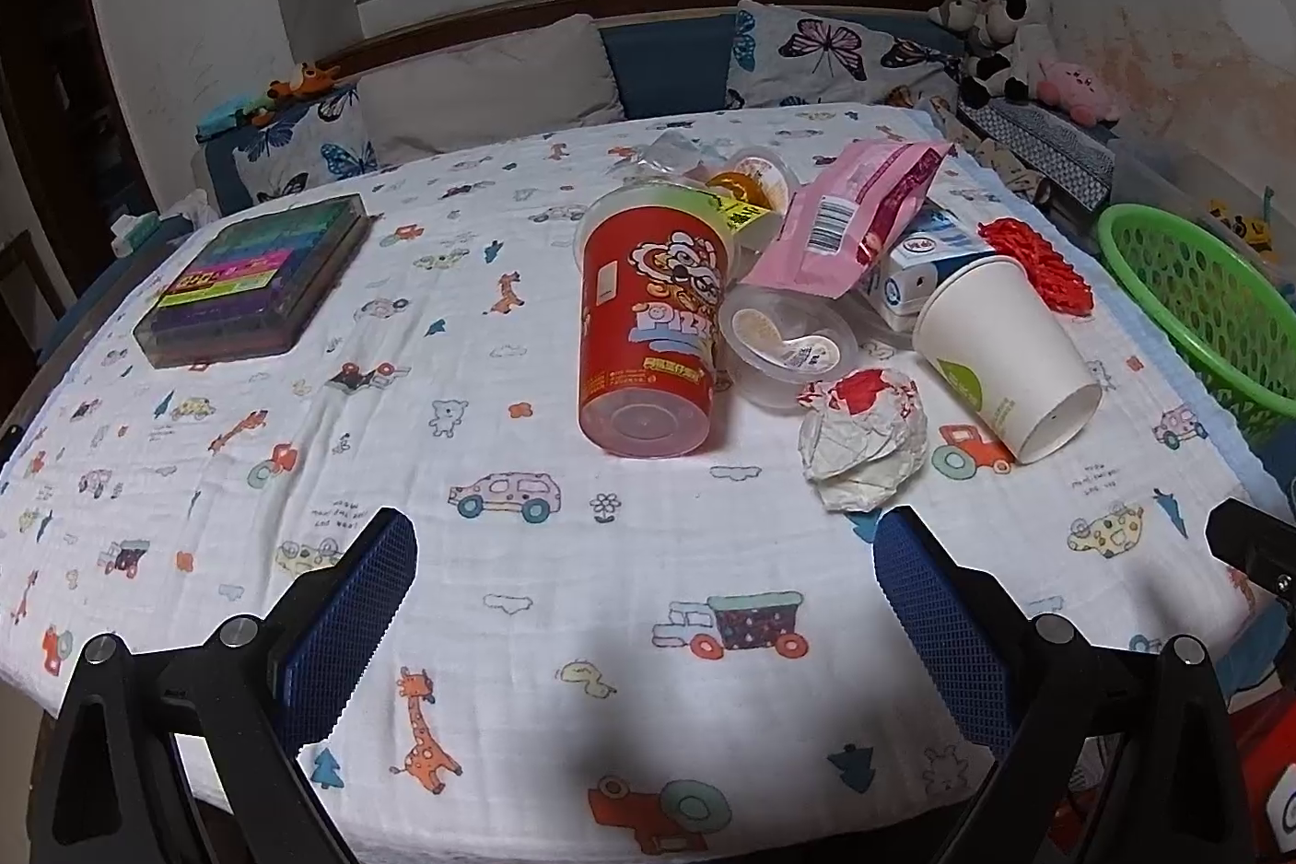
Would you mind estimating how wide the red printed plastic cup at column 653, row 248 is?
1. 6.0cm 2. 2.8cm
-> 1.
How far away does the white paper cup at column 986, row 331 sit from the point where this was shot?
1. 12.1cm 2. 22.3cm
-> 2.
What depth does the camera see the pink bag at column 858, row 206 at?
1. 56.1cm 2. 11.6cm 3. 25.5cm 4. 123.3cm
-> 3.
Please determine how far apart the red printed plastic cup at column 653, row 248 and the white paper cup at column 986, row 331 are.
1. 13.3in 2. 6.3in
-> 2.
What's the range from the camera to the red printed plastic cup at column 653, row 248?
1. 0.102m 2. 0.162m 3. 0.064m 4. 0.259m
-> 4.
